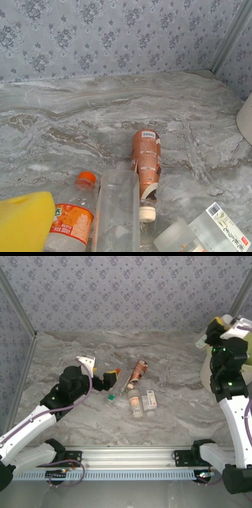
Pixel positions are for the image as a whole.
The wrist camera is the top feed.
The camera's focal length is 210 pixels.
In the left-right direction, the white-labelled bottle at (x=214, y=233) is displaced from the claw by 0.09 m right.
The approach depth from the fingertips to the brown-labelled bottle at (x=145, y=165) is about 0.23 m.
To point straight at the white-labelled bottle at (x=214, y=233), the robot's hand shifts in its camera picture down.
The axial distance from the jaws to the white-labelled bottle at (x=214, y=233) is 0.15 m.
